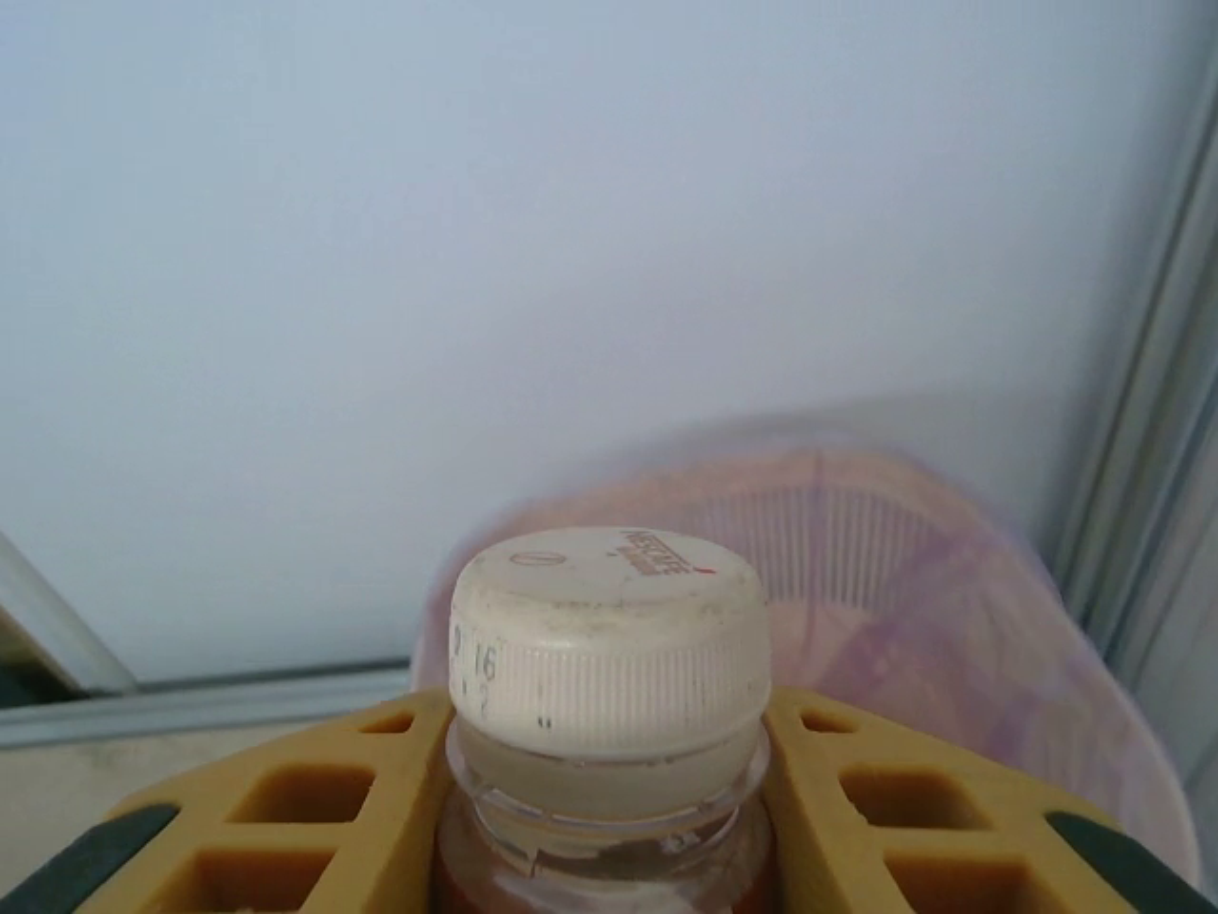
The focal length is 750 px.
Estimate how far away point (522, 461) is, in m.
0.61
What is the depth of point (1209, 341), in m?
0.43
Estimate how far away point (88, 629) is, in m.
0.76
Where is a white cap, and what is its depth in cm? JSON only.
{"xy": [606, 642], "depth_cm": 6.6}
